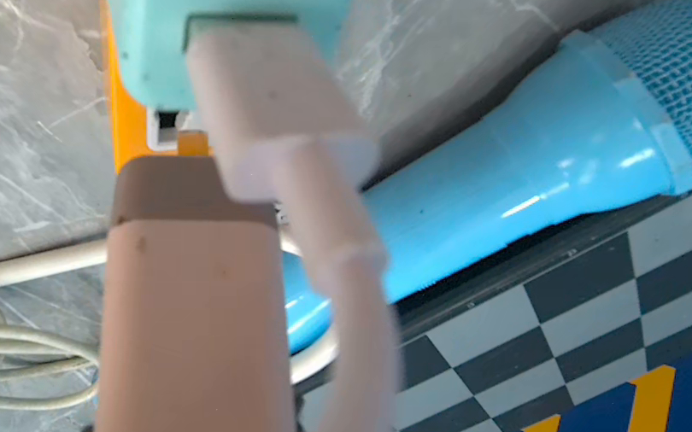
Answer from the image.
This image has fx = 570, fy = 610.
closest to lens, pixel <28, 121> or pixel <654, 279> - Pixel <28, 121>
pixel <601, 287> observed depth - 245 mm
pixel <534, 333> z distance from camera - 257 mm
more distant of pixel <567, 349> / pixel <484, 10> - Pixel <567, 349>
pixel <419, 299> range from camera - 215 mm
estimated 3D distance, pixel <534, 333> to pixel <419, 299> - 63 mm
